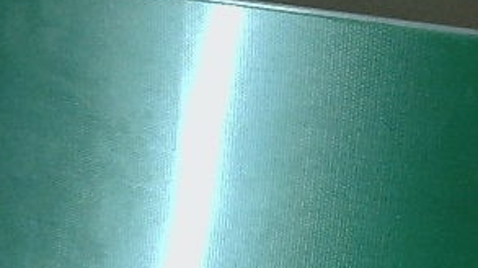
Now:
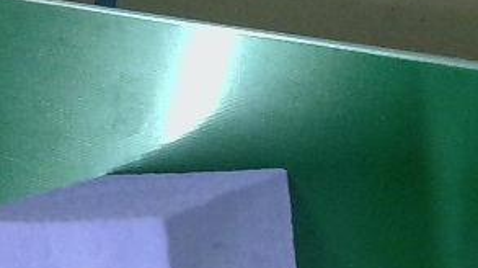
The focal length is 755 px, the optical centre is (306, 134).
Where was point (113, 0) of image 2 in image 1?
out of view
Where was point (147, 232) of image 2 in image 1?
moved
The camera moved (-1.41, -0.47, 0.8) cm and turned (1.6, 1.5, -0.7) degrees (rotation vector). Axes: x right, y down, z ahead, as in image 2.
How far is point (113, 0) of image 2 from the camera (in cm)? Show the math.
In image 1: out of view, so can't triangulate
Depth: about 29.7 cm
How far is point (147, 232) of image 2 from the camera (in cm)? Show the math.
In image 1: it moved, so can't triangulate
Depth: about 15.6 cm
